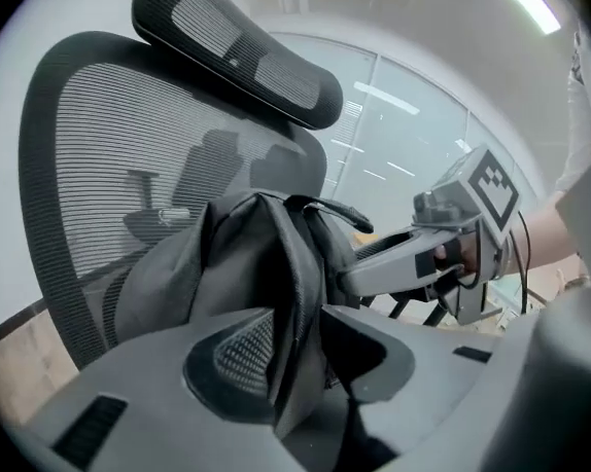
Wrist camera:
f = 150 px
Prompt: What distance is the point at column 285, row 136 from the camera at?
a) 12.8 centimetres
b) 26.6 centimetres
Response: b) 26.6 centimetres

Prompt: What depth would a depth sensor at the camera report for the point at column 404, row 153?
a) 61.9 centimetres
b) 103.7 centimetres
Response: b) 103.7 centimetres

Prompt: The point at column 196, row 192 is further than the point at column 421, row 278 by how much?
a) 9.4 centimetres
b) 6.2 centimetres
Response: b) 6.2 centimetres

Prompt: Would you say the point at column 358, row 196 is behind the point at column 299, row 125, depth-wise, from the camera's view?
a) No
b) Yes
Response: b) Yes

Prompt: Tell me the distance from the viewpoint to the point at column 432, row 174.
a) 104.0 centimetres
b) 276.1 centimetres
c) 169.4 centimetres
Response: a) 104.0 centimetres

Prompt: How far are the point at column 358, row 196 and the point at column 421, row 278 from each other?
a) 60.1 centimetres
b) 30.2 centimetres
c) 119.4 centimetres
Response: c) 119.4 centimetres

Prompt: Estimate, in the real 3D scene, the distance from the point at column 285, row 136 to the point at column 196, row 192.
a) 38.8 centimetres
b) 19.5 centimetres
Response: b) 19.5 centimetres

